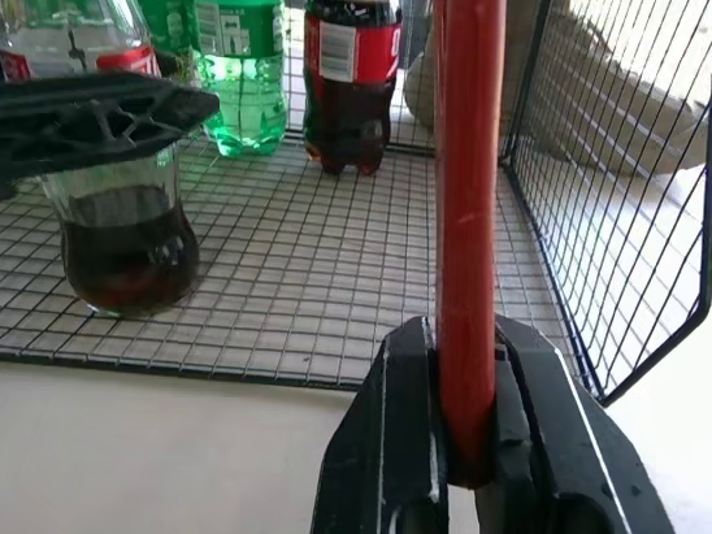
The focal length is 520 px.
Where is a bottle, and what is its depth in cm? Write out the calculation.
Location: (234, 9)
Edges: (193, 65), (282, 62)
Apparent size = sqrt((282 - 193)**2 + (65 - 62)**2) = 89 px
True size ~ 5.7 cm
Distance from the camera = focal length * true size / apparent size = 520 * 5.7 / 89 = 33.3 cm
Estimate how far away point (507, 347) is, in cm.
7.9
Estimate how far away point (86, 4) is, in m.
0.174
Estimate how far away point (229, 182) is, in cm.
33.8
